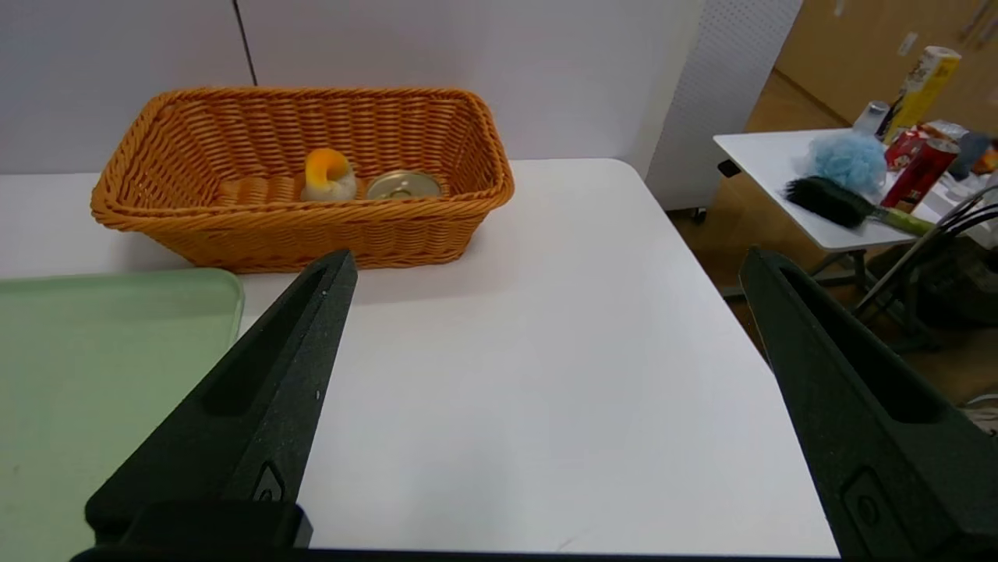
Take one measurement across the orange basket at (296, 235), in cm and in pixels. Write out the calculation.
True size ≈ 29.4 cm
Edges: (98, 179), (513, 179)
Size in the image = 513 − 98 = 415 px
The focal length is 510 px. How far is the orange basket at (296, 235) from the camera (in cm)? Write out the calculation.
Depth = focal length × true size ÷ size in the image = 510 × 29.4 ÷ 415 = 36.1 cm
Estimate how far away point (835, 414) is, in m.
0.09
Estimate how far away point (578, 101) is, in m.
0.56
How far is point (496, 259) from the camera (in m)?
0.47
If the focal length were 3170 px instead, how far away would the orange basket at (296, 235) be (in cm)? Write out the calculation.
Depth = focal length × true size ÷ size in the image = 3170 × 29.4 ÷ 415 = 224.6 cm
